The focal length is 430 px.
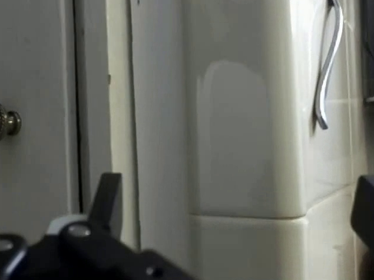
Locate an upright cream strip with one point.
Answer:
(120, 58)

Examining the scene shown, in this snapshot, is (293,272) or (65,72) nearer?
(293,272)

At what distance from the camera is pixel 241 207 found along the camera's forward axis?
239mm

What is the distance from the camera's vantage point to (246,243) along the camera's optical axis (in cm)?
23.7

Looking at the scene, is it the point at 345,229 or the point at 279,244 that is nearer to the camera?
the point at 279,244

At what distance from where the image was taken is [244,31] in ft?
0.782

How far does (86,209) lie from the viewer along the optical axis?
290 millimetres

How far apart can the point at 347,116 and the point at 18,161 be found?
0.283m

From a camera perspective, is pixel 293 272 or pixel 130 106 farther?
pixel 130 106

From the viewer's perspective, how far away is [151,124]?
27.1cm

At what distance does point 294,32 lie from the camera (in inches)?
9.31

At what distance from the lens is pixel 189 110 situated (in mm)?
256

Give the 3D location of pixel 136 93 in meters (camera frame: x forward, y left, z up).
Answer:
(0.277, 0.033, 0.030)

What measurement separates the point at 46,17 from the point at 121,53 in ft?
0.211

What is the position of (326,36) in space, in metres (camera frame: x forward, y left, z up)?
(0.325, -0.101, 0.076)

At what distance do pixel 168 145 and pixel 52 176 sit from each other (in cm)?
8.8

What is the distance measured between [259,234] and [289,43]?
0.102 m

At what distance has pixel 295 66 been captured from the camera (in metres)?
0.235
